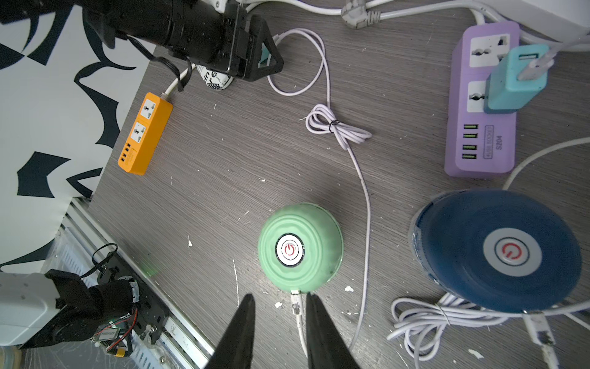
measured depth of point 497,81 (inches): 7.7
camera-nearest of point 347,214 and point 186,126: point 347,214
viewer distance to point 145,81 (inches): 19.2
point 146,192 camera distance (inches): 17.5
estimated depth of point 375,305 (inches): 10.3
